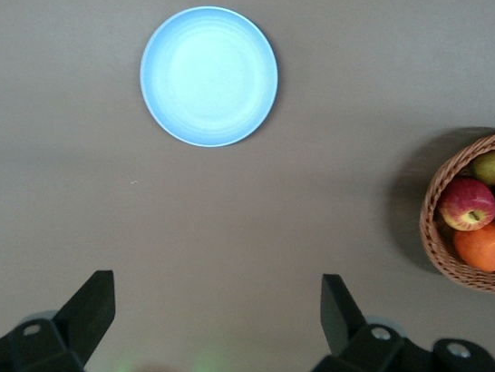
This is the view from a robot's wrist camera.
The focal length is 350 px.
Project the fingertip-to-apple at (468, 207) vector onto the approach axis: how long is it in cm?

30.2 cm.

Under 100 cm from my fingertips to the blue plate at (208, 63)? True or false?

True.

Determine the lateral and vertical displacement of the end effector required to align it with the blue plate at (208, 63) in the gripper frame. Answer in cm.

Left 3.8 cm, up 17.3 cm.

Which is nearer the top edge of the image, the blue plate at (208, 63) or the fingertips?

The blue plate at (208, 63).

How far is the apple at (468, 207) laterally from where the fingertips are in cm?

Right 31.5 cm.

